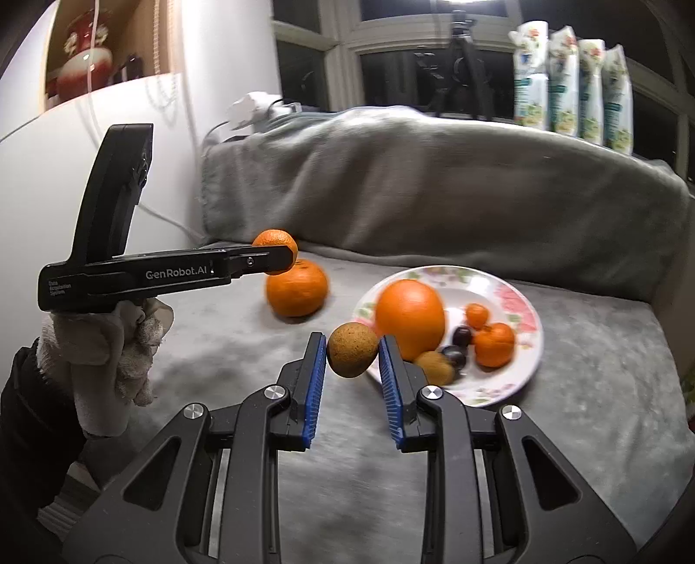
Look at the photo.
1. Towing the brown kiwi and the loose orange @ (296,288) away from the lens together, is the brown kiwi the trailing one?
yes
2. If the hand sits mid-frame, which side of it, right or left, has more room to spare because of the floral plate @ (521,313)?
left
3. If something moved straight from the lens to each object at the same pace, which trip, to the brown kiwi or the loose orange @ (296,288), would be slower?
the loose orange
